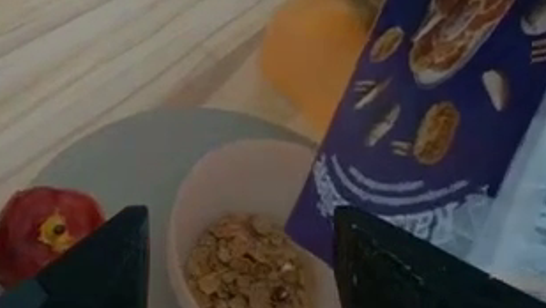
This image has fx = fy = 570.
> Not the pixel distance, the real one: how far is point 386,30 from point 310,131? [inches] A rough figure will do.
8
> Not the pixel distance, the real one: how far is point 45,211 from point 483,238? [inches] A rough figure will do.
9
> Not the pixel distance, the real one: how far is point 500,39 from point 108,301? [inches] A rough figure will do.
10
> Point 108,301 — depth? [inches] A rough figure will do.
3
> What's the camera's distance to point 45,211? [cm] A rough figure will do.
33
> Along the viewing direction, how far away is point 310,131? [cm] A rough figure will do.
58
